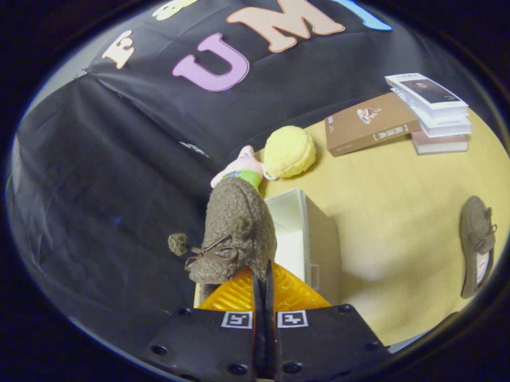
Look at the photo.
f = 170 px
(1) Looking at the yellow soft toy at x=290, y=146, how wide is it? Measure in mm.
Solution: Maybe 147 mm.
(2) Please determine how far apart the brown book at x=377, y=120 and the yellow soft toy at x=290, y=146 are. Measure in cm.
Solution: About 26.0 cm.
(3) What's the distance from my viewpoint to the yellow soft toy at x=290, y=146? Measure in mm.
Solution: About 444 mm.
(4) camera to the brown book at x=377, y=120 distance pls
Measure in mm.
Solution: Looks like 339 mm.
